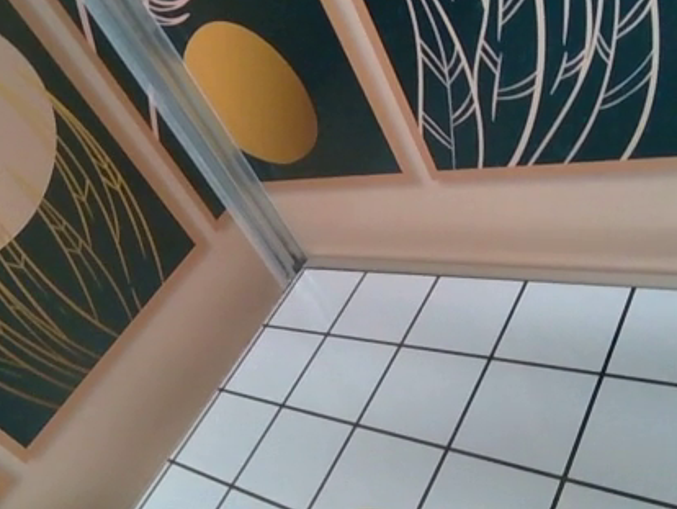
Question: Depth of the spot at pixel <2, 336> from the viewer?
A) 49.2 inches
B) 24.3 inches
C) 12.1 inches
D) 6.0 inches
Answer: B) 24.3 inches

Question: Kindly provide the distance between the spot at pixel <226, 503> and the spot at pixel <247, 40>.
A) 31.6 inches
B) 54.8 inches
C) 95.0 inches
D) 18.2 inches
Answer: D) 18.2 inches

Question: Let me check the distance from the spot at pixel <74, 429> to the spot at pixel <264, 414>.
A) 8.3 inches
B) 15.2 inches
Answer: A) 8.3 inches

